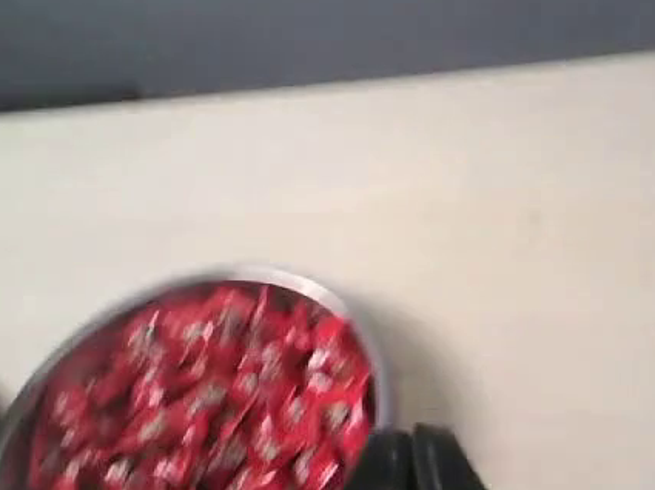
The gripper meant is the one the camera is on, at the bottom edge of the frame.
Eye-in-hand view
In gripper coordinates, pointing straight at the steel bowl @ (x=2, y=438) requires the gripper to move down.
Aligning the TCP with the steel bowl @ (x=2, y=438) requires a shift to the left.
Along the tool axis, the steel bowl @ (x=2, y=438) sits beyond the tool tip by 28.0 centimeters.
